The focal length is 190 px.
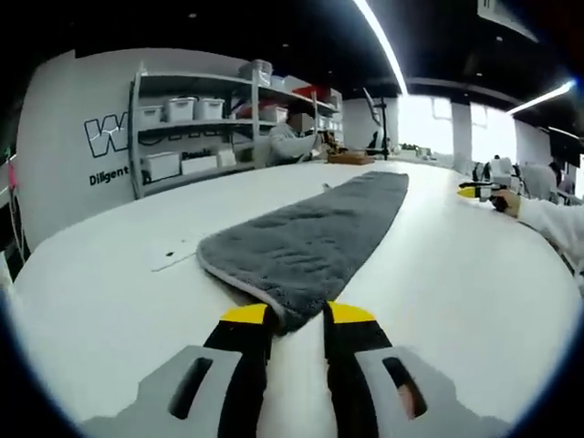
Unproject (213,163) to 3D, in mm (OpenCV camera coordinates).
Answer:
(-1016, -686, 2181)

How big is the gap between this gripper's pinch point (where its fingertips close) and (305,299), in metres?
0.011

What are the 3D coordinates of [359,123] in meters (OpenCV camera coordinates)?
(1.972, -2.989, 5.312)

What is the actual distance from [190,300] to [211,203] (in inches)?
12.75

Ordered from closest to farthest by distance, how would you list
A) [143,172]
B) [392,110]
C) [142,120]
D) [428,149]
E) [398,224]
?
[398,224] → [142,120] → [143,172] → [428,149] → [392,110]

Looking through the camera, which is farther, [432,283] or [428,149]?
[428,149]

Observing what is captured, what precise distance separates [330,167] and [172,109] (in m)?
1.609

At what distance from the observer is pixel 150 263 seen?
18.3cm

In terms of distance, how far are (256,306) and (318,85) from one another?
17.902 feet

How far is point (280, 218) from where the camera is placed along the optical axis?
272mm

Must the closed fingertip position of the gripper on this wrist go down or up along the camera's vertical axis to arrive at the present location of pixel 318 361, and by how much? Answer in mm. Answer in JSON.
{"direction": "down", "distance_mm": 32}

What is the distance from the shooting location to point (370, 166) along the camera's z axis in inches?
42.44

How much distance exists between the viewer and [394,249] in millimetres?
202

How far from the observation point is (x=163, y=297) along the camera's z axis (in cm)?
13.4

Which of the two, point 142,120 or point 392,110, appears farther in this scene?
point 392,110

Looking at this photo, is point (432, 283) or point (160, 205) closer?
point (432, 283)

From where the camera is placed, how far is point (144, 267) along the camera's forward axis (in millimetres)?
174

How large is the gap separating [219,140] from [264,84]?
3.431ft

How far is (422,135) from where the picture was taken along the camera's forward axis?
14.243 feet

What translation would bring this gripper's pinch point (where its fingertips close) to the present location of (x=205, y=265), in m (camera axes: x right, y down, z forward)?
(-0.084, -0.005, 0.045)

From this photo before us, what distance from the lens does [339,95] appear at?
485.5 centimetres

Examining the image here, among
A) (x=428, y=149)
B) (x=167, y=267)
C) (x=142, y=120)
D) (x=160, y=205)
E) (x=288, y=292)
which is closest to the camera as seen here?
(x=288, y=292)

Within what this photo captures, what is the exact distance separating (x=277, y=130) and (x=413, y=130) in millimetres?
4996

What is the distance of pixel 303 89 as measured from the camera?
152.96 inches

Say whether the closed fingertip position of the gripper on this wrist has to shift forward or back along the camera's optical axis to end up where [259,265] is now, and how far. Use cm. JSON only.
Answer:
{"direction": "forward", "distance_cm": 3.8}

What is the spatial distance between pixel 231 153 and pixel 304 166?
1.657 m

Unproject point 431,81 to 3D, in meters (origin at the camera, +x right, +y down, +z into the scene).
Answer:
(3.715, -3.781, 3.291)
